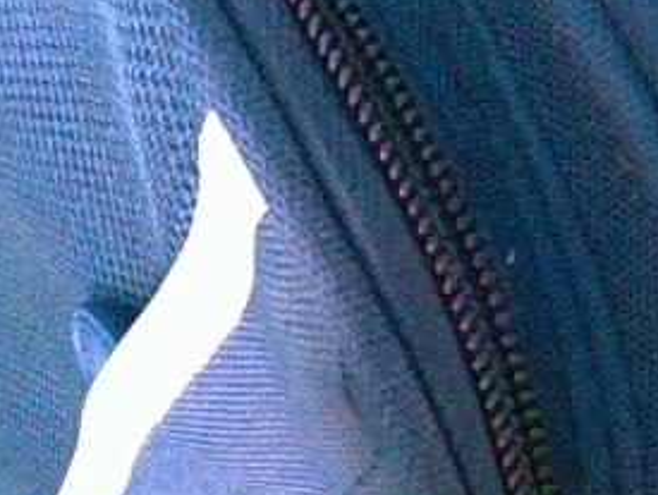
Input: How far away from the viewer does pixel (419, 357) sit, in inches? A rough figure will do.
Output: Estimated at 3 in.
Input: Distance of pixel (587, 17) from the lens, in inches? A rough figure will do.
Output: Roughly 3 in.
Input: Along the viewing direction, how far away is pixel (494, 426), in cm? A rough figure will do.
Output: Estimated at 8 cm.
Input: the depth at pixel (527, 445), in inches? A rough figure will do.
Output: Maybe 3 in.
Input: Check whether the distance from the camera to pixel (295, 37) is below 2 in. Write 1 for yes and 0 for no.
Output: 0
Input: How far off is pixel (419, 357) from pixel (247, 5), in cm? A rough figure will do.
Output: Straight line: 3 cm.
